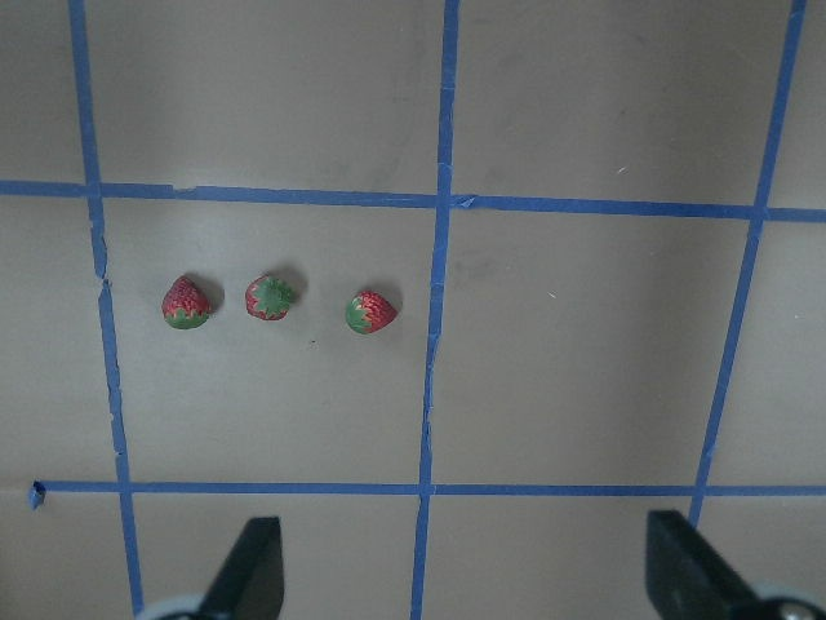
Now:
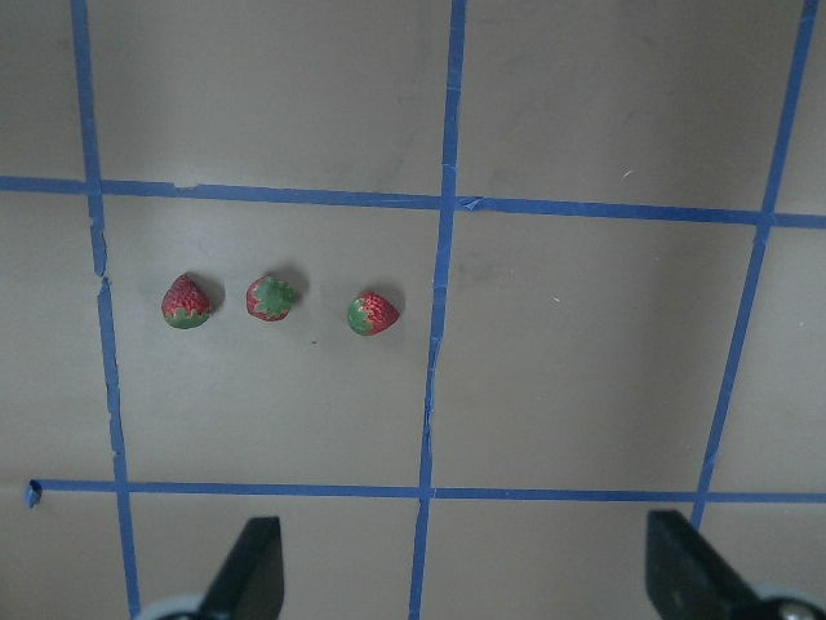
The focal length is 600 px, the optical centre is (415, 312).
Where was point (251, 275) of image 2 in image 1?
[250, 275]
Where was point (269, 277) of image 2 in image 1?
[267, 276]
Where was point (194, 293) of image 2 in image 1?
[193, 294]
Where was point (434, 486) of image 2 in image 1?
[434, 483]
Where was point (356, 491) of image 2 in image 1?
[357, 489]
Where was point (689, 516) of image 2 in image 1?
[688, 511]
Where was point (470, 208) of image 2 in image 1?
[466, 206]
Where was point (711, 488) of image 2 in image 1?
[710, 482]
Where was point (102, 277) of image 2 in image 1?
[103, 279]
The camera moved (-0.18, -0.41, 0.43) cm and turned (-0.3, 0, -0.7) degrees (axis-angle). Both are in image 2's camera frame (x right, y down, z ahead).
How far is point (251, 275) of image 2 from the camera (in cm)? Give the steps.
In image 1: (250, 275)
Lens distortion: small
Without the rotation = (250, 275) rotated by (0.3, 0, 0.7) degrees = (250, 270)
Disparity in y = 270 - 275 = -5 px, too small to triangulate
Depth ~ 43.0 cm
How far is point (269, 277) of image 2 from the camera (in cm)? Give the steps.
In image 1: (267, 276)
Lens distortion: small
Without the rotation = (267, 276) rotated by (0.3, 0, 0.7) degrees = (267, 271)
Disparity in y = 271 - 277 = -6 px, too small to triangulate
Depth ~ 41.5 cm
